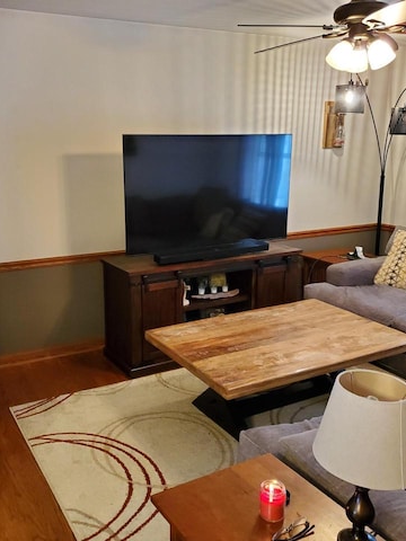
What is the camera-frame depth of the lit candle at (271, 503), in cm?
144.7
